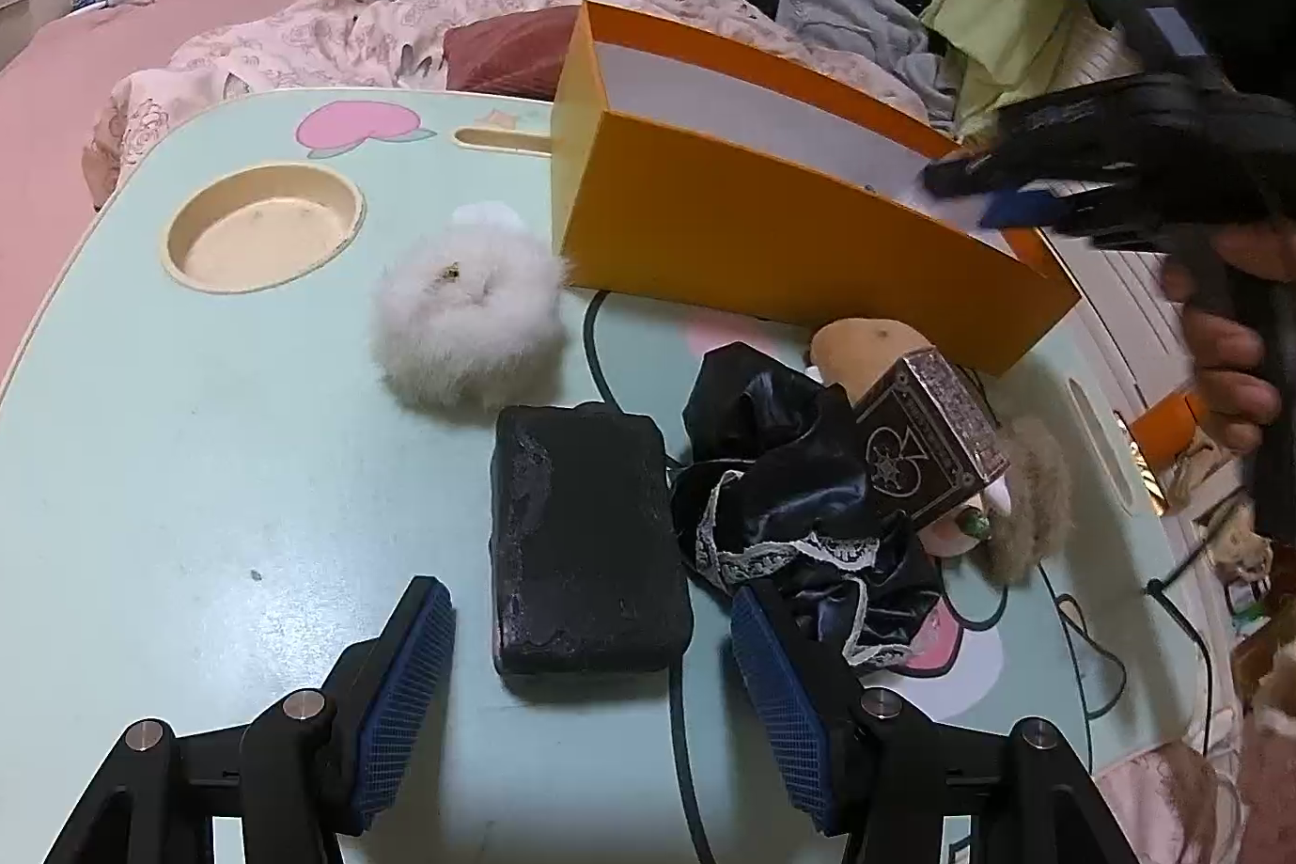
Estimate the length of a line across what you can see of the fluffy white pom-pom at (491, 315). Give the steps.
Actual size ≈ 4.9 cm
Opposite edges: (373, 315), (559, 315)
Size in the image = 559 - 373 = 186 px
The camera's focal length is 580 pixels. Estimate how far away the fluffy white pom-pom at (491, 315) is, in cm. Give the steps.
Distance from the camera = focal length * actual size / size in the image = 580 * 4.9 / 186 = 15.3 cm
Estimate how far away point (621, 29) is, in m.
0.223
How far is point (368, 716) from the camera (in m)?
0.073
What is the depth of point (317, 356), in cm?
15.3
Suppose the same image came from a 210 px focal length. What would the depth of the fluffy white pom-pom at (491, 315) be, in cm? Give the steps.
Distance from the camera = focal length * actual size / size in the image = 210 * 4.9 / 186 = 5.5 cm
